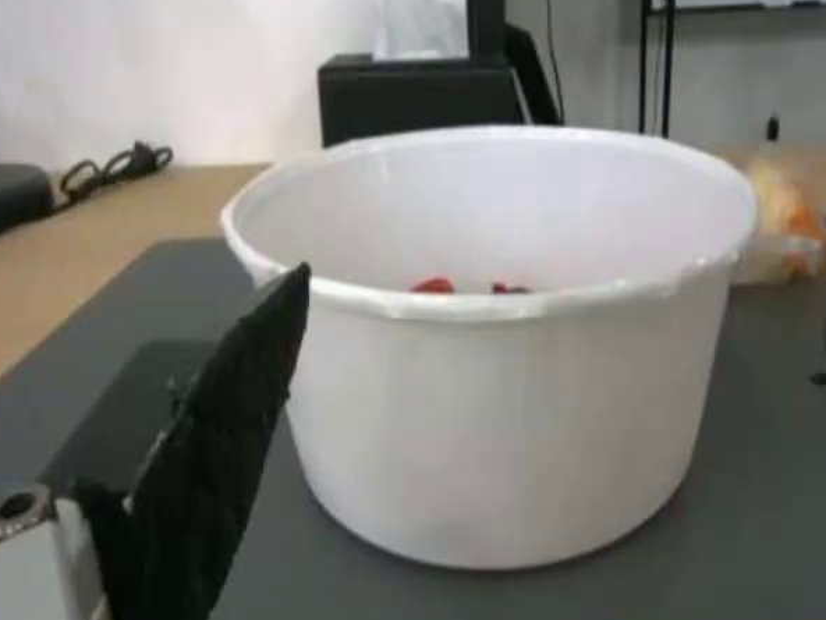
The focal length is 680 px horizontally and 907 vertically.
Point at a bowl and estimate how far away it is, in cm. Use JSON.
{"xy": [492, 336], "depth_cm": 21.6}
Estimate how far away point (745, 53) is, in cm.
294.8
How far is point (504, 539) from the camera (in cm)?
25.4
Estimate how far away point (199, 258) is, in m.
0.545
